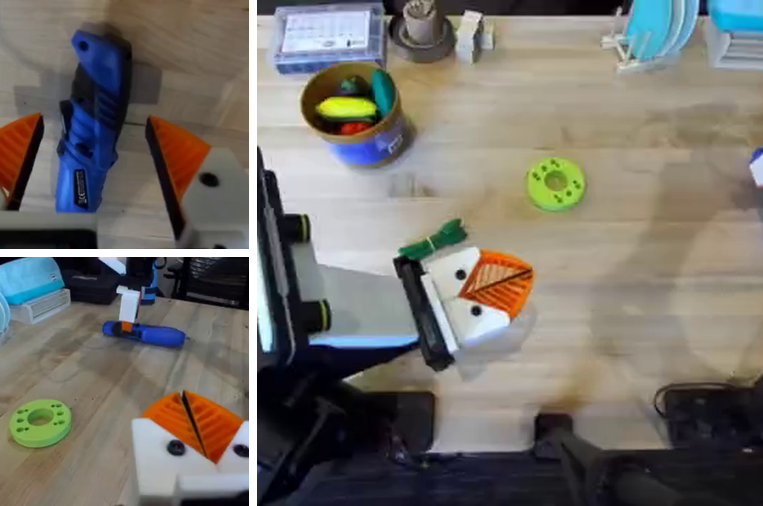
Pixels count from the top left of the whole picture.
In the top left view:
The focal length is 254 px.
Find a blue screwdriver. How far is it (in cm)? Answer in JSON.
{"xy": [95, 118], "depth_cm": 20.0}
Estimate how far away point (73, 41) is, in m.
0.179
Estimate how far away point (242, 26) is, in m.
0.204
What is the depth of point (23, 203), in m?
0.305
